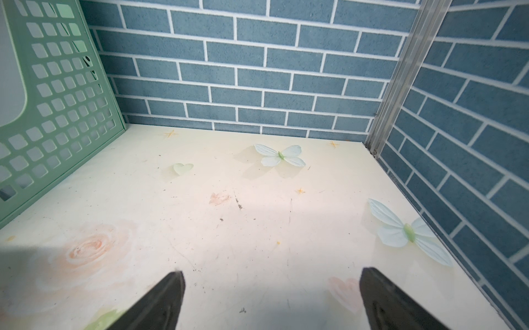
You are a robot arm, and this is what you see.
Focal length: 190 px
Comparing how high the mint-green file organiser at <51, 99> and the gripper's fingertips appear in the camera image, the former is higher.
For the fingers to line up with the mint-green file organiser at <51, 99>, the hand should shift 309 millimetres left.
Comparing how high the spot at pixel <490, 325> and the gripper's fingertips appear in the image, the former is lower.
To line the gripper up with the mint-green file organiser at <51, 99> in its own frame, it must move 53 millimetres up.
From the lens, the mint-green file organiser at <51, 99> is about 265 millimetres away.
